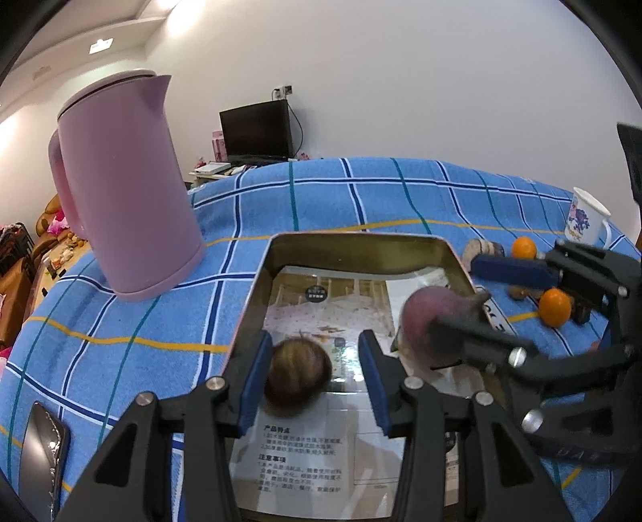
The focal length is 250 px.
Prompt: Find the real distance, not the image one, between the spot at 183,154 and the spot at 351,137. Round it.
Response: around 95 inches

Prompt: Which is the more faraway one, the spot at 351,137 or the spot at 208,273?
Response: the spot at 351,137

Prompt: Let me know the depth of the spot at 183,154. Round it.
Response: around 103 inches

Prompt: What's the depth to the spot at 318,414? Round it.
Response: around 5 inches

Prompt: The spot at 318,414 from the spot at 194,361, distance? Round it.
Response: around 4 inches

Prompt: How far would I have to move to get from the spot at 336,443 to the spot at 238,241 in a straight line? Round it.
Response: around 9 inches

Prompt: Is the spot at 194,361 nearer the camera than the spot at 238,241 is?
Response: yes

